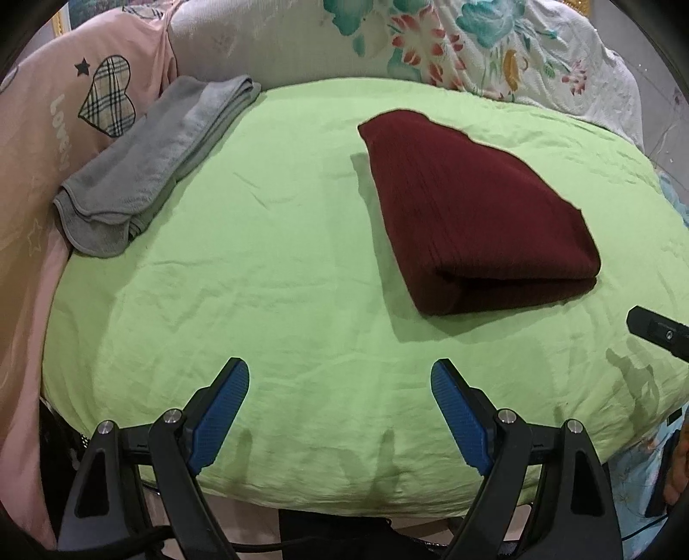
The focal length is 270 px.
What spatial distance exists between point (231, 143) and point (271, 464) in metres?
0.47

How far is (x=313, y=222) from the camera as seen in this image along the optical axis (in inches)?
10.28

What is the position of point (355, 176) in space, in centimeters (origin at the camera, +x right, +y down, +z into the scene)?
(1.9, -13.6, 30.0)

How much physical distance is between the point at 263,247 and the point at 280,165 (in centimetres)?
15.4

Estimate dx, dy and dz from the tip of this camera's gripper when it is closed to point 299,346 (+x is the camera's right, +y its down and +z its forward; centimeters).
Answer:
(-2.9, 0.7, 5.9)

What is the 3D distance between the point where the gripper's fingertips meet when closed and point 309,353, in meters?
0.06

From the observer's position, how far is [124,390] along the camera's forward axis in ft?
0.56

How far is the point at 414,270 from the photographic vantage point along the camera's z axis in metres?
0.17

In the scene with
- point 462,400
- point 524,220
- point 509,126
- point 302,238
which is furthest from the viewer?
point 509,126

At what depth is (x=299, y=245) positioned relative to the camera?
0.24 meters

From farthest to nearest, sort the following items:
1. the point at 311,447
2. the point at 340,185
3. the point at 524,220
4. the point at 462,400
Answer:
1. the point at 340,185
2. the point at 524,220
3. the point at 311,447
4. the point at 462,400

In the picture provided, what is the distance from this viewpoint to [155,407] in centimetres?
16.5

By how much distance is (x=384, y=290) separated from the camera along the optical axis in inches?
8.30

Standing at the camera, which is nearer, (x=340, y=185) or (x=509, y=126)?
(x=340, y=185)

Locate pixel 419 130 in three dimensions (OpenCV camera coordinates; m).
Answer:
(0.080, -0.160, 0.224)

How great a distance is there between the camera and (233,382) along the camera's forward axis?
0.328 feet

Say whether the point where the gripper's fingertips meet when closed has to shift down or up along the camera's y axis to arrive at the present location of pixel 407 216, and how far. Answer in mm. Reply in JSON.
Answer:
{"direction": "up", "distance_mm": 87}

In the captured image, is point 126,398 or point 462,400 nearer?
point 462,400

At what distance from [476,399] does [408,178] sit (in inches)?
6.83

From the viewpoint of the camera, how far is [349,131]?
14.44 inches

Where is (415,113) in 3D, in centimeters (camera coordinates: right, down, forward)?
(9.5, -21.9, 26.8)

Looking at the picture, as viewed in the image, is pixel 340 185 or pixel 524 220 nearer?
pixel 524 220

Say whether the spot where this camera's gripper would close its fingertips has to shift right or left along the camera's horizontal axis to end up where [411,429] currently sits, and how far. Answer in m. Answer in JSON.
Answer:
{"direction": "right", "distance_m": 0.047}

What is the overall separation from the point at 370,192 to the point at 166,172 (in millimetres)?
300

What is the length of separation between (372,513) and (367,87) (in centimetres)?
66.8

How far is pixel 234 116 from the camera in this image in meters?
0.42

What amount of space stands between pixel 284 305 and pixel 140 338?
0.493ft
